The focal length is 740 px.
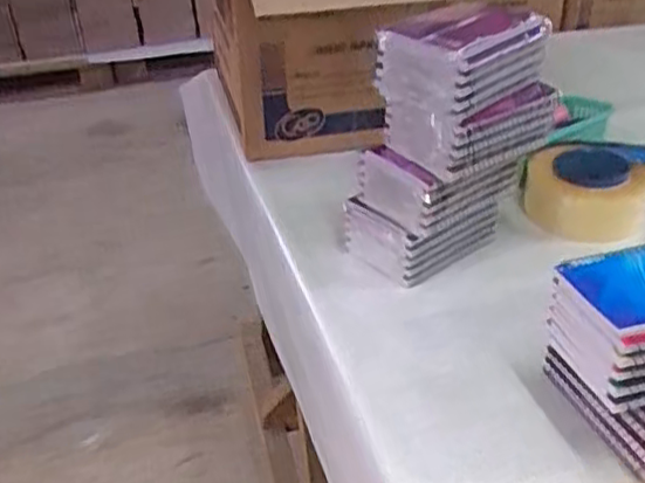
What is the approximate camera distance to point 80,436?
5.034ft

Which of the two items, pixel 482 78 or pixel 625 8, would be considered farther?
pixel 625 8

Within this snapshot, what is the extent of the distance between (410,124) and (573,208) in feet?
0.652

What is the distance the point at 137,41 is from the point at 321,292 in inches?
71.73

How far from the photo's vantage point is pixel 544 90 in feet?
2.053

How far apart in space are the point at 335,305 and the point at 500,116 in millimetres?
225

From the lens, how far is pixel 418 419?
1.839 feet

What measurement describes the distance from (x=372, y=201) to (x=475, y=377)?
0.631 ft

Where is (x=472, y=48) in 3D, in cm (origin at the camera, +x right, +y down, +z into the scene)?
(11.3, -14.6, 55.7)

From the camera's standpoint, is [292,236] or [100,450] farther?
[100,450]

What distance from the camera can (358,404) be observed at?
1.899ft

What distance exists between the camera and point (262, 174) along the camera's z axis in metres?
0.871

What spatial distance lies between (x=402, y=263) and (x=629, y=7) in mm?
923

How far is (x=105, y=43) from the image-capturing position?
220.4 centimetres

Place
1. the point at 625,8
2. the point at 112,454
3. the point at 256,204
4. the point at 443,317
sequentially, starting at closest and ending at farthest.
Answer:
the point at 443,317 < the point at 256,204 < the point at 625,8 < the point at 112,454

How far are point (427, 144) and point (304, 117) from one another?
9.54 inches

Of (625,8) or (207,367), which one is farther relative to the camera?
(207,367)

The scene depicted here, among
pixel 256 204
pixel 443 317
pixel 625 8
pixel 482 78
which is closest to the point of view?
pixel 482 78

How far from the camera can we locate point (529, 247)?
698 millimetres

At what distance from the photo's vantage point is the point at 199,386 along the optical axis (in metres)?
1.577

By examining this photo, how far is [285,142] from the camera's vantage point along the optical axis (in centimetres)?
85.8

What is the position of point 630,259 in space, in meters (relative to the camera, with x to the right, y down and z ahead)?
(0.214, 0.012, 0.510)

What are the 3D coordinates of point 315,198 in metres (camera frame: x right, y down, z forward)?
(-0.008, -0.051, 0.880)
